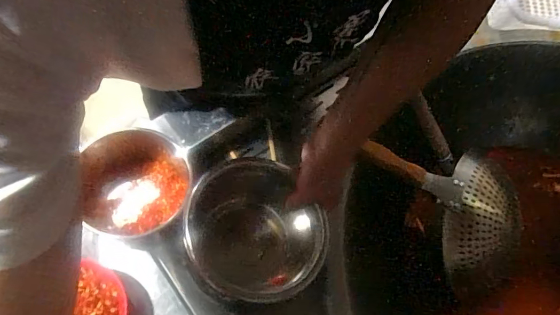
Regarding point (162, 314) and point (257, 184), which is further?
point (257, 184)

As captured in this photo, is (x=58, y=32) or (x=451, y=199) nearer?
(x=58, y=32)

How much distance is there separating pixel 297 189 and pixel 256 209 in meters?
0.097

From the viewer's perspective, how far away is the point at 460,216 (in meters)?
0.692

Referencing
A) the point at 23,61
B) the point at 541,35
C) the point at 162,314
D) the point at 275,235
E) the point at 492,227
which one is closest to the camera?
the point at 23,61

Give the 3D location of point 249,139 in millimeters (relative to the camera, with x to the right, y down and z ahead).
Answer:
(-53, -32, 730)

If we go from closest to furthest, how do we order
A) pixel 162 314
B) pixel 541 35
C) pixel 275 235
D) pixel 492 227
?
pixel 162 314
pixel 275 235
pixel 492 227
pixel 541 35

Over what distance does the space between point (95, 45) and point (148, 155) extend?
0.413 m

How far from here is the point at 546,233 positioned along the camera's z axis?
85.9 cm

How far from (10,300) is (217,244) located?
0.336 metres

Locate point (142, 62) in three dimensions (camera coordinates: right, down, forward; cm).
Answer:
(-9.1, -6.4, 27.7)

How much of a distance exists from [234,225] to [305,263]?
0.126m

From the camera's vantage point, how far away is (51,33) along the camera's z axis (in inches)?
7.98

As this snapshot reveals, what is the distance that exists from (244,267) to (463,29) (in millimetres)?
425

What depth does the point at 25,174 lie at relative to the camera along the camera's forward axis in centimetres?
23.8

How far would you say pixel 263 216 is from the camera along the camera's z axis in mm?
640

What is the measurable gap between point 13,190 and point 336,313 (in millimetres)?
462

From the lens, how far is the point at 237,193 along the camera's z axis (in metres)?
0.641

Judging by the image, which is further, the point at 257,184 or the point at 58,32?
the point at 257,184

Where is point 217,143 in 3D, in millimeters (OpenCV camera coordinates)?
(-107, -25, 714)

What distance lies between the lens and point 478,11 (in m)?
0.413

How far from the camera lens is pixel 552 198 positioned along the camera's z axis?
87.1cm

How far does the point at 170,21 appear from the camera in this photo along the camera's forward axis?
26.9 cm
